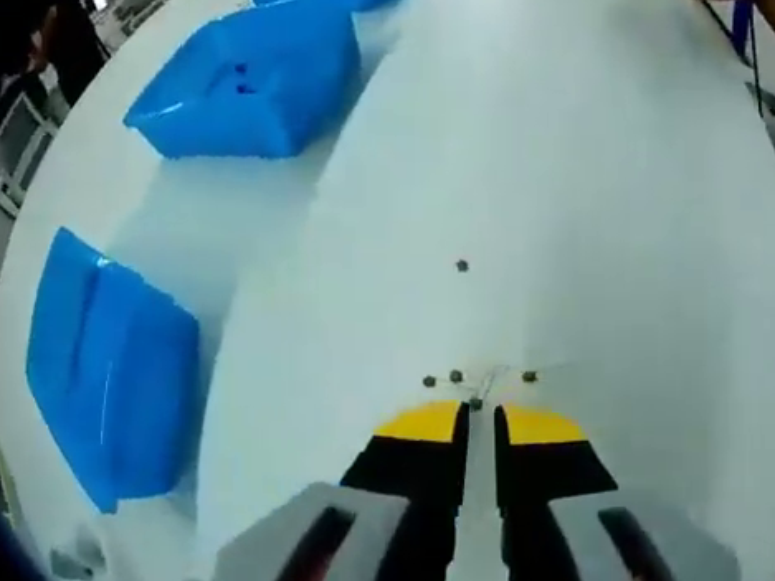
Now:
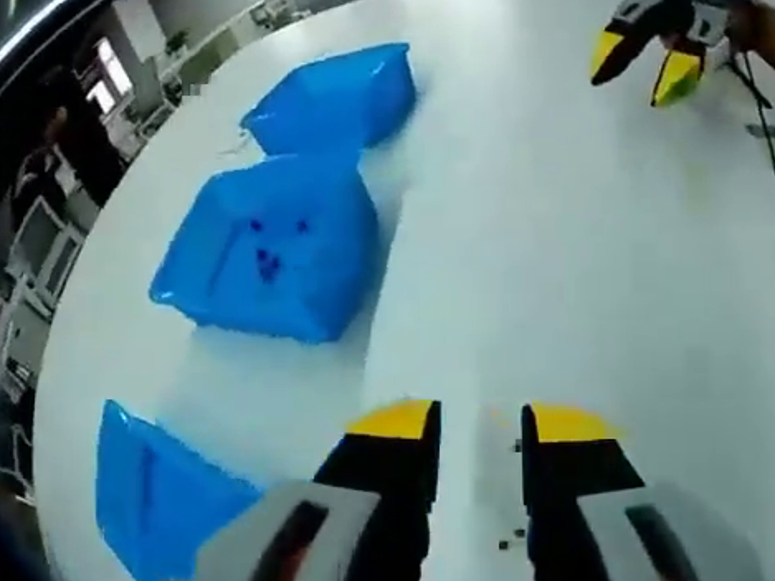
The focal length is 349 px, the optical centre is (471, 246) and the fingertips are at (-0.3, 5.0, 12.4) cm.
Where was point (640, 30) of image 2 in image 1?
out of view
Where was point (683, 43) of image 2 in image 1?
out of view
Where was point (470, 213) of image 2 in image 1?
[448, 67]
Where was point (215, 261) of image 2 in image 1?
[196, 97]
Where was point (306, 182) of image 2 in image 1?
[296, 24]
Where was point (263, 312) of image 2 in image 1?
[233, 129]
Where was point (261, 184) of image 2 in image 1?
[253, 29]
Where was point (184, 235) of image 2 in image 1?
[171, 67]
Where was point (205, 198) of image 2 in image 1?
[196, 38]
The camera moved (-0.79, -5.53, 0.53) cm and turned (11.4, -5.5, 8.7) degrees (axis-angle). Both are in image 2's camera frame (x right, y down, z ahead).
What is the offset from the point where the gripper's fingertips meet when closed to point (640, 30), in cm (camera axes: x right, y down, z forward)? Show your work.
Same point in image 1: out of view, so can't triangulate
Depth ~ 20.1 cm
Right of the camera ~ 12.6 cm
Down from the camera ~ -16.2 cm
Offset = (right, down, depth) - fingertips = (12.6, -16.2, 20.1) - (-0.3, 5.0, 12.4) = (12.9, -21.2, 7.7) cm
Between the fingers? no
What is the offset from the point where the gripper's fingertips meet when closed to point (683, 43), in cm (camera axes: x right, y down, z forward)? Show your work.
Same point in image 1: out of view, so can't triangulate
Depth ~ 17.5 cm
Right of the camera ~ 14.5 cm
Down from the camera ~ -13.9 cm
Offset = (right, down, depth) - fingertips = (14.5, -13.9, 17.5) - (-0.3, 5.0, 12.4) = (14.8, -18.9, 5.1) cm
Between the fingers? no
